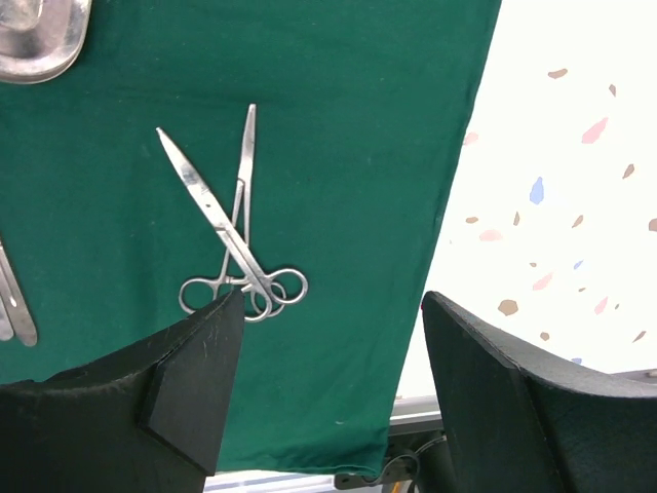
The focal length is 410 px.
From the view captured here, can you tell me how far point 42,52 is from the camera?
0.618 feet

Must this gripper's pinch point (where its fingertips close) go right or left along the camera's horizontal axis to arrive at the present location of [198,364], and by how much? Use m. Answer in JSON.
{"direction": "left", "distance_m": 0.033}

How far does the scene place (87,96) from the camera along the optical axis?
0.203 metres

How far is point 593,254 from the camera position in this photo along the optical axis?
0.324 metres

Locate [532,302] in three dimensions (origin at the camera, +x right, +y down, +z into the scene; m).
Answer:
(0.163, 0.041, 0.335)

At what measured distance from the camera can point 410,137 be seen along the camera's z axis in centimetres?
24.6

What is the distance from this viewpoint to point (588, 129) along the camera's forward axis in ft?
0.892

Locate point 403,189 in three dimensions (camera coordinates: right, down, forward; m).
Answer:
(0.043, -0.041, 0.261)

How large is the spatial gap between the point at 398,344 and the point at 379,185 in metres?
0.134

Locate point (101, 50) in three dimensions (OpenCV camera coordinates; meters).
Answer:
(-0.115, -0.099, 0.195)

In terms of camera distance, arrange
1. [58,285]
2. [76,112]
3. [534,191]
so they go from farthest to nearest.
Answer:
[534,191]
[58,285]
[76,112]

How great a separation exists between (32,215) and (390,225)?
0.212m

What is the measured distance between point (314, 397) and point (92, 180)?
0.738 feet

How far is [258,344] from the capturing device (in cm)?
29.4

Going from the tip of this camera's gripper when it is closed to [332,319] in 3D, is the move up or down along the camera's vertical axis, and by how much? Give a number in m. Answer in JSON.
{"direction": "down", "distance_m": 0.031}

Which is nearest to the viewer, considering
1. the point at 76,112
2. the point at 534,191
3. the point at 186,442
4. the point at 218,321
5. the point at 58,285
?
the point at 186,442

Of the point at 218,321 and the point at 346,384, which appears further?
the point at 346,384

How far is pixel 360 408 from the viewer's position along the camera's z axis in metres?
0.344

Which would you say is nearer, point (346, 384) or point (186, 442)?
point (186, 442)

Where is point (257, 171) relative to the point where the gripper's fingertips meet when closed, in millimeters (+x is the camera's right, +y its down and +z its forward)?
(-45, -66, 88)

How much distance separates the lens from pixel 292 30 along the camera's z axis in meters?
0.208

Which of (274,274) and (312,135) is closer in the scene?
(312,135)

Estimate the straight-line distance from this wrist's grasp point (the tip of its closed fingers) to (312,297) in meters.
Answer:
0.137

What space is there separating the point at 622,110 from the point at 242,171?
0.838 feet

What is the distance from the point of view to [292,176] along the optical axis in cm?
24.4

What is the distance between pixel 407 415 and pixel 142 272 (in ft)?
0.840
